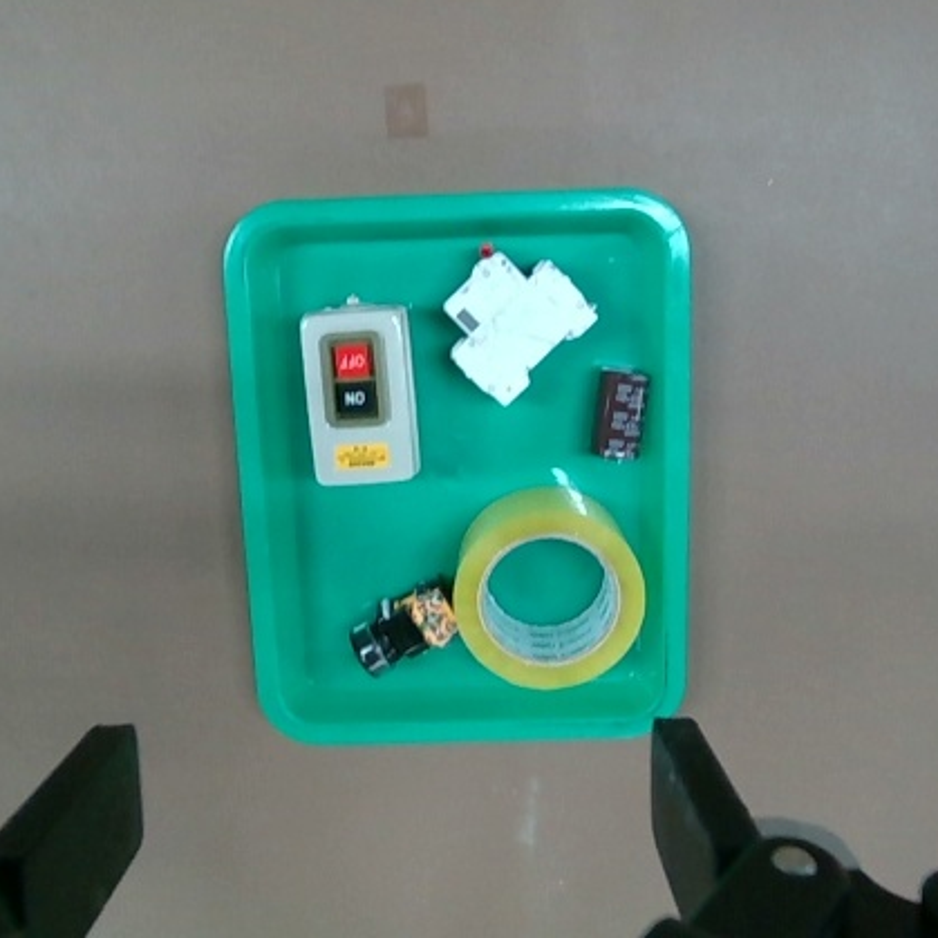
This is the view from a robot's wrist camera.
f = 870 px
Q: Scanning the photo from top to bottom, which of the yellow label at <370, 455> or the tape at <533, 657> would you reach first?
A: The yellow label.
Q: To move the view from the tape at <533, 657> over to the yellow label at <370, 455>, should the camera pan left or right?
A: Left.
Q: Suppose the picture is spun 180°: on which side of the yellow label at <370, 455> does the tape at <533, 657> land, right or left?
A: Left.
